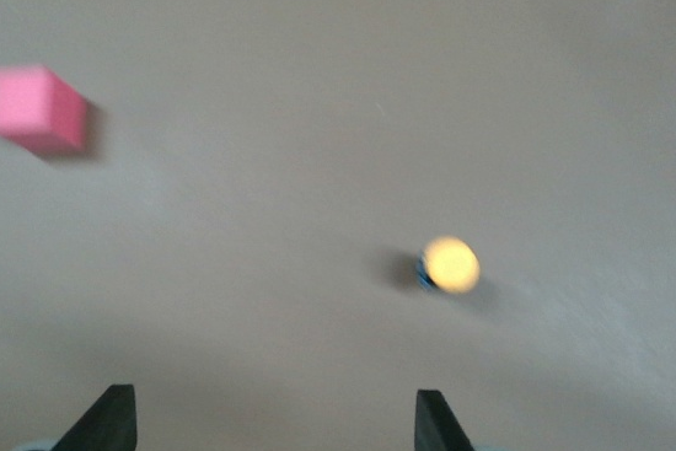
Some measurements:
fingertips to the cube near 36,109 along approach axis: 11.8 inches
offset from gripper axis to the cube near 36,109: left: 9.7 inches, up: 6.1 inches
